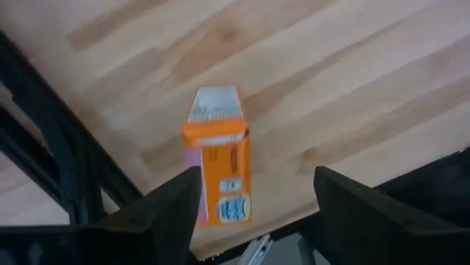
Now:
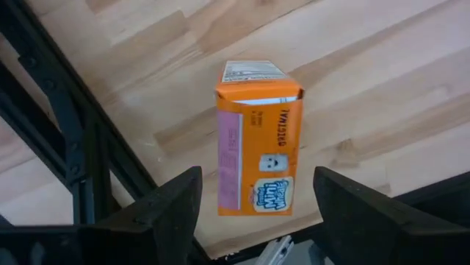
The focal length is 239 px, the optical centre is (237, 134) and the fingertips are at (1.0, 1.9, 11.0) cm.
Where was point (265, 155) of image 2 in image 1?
[223, 179]
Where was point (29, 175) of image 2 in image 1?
[25, 196]
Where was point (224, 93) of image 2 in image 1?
[187, 134]
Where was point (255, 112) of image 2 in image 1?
[212, 149]
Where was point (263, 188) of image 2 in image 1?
[225, 204]
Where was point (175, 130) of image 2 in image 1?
[158, 149]
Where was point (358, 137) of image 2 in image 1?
[320, 145]
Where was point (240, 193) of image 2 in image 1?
[207, 209]
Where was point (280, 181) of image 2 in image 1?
[238, 198]
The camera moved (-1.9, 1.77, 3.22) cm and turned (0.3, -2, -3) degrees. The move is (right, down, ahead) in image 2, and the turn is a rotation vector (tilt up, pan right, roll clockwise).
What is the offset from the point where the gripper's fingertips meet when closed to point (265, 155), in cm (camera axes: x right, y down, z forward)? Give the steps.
In image 1: (223, 179)
Lens distortion: small
Without the rotation = (223, 179) rotated by (-0.3, 2, 3) degrees = (229, 180)
Shift in x = 229 − 265 = -36 px
Pixels from centre = 229 − 237 = -8 px
Depth = (focal length × move right − pixels from centre × move ahead) / shift = (239 × (-1.9) − (-8) × 3.22) / (-36) = (-454.1 − (-25.76)) / (-36) = -428.34 / (-36) = 11.9 cm
Right of the camera = (x − centre x) × depth / focal length = (265 − 237) × 11.9 / 239 = 1.4 cm
Down from the camera = (y − centre y) × depth / focal length = (155 − 134) × 11.9 / 239 = 1.0 cm
Offset = (right, down, depth) − fingertips = (1.4, 1.0, 11.9) − (1.0, 1.9, 11.0) = (0.4, -0.9, 0.9) cm
Between the fingers? maybe
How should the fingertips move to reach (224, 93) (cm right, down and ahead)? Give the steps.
In image 1: (187, 134)
Lens distortion: small
Without the rotation = (187, 134) rotated by (-0.3, 2, 3) degrees = (196, 133)
Shift in y = 133 − 93 = 40 px
Pixels from centre = 133 − 134 = -1 px
Depth = (focal length × move down − pixels from centre × move ahead) / shift = (239 × 1.77 − (-1) × 3.22) / 40 = (423.03 − (-3.22)) / 40 = 426.25 / 40 = 10.7 cm
Right of the camera = (x − centre x) × depth / focal length = (224 − 237) × 10.7 / 239 = -0.6 cm
Down from the camera = (y − centre y) × depth / focal length = (93 − 134) × 10.7 / 239 = -1.8 cm
Offset = (right, down, depth) − fingertips = (-0.6, -1.8, 10.7) − (1.0, 1.9, 11.0) = (-1.6, -3.7, -0.3) cm
Between the fingers? no
